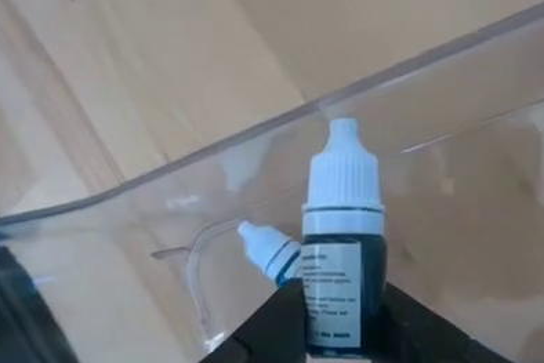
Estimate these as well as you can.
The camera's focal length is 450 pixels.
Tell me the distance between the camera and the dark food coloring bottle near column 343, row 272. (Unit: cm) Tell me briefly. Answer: Close to 9.1 cm.
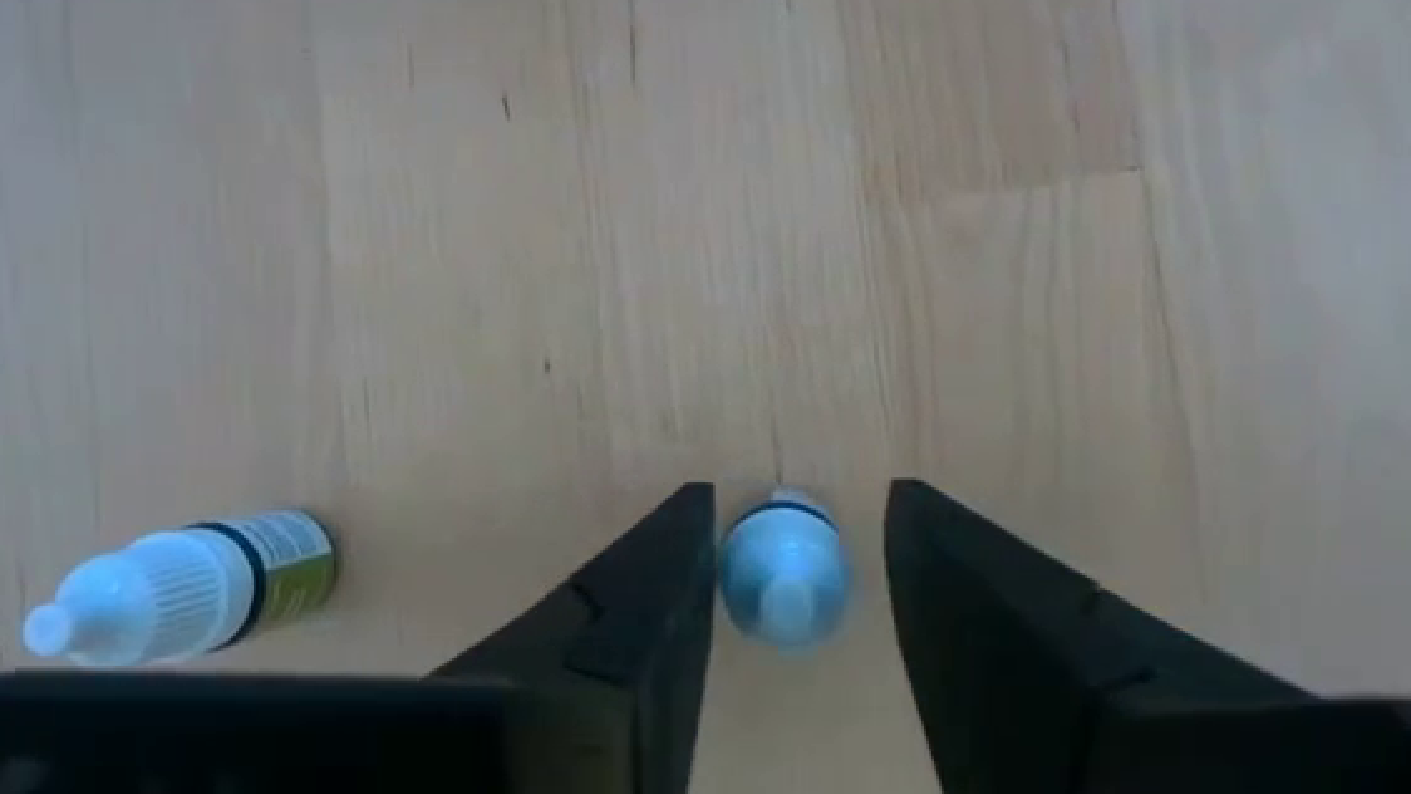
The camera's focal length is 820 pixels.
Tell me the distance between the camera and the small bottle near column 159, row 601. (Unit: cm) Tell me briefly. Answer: Close to 9.5 cm.
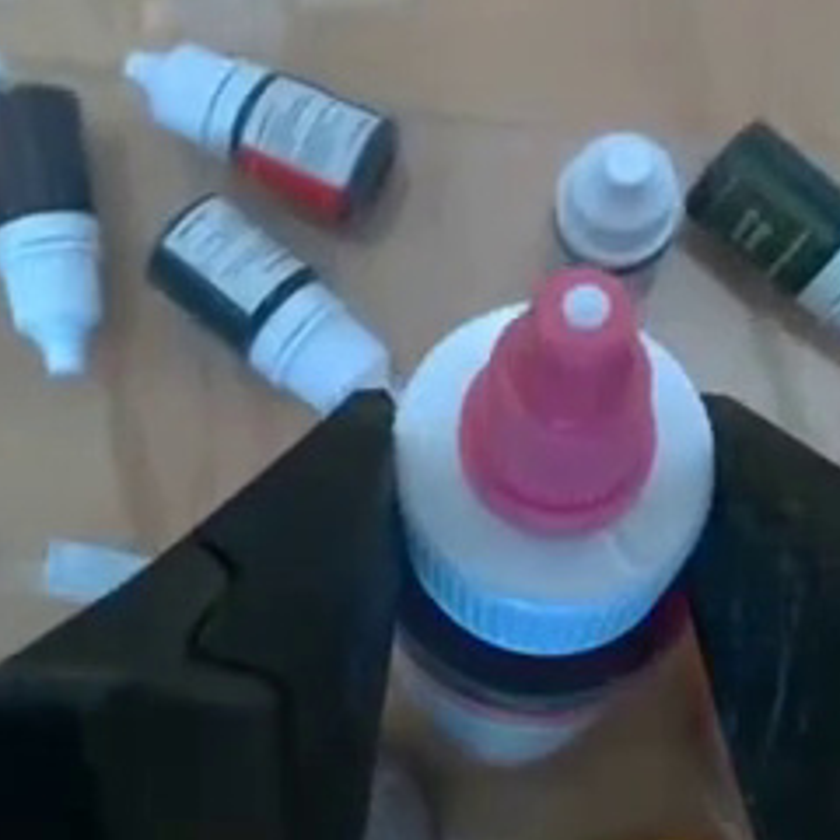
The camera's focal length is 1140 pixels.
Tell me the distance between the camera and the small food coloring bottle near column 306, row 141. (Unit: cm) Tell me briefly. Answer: Close to 18.1 cm.
